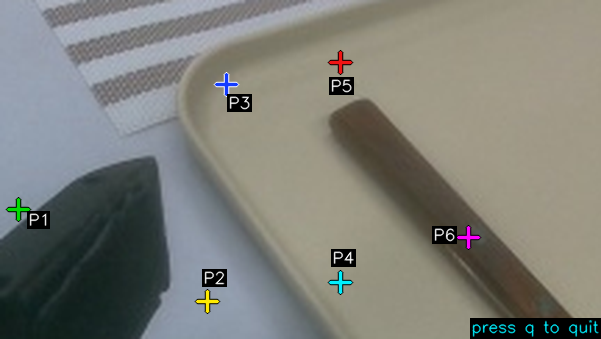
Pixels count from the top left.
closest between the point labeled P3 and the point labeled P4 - The point labeled P4.
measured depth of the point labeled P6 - 17.4 centimeters.
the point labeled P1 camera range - 17.7 centimeters.
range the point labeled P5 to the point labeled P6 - 8.9 centimeters.
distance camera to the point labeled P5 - 22.9 centimeters.
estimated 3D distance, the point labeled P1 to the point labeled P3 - 7.6 centimeters.
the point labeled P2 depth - 16.4 centimeters.
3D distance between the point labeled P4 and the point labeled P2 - 3.6 centimeters.
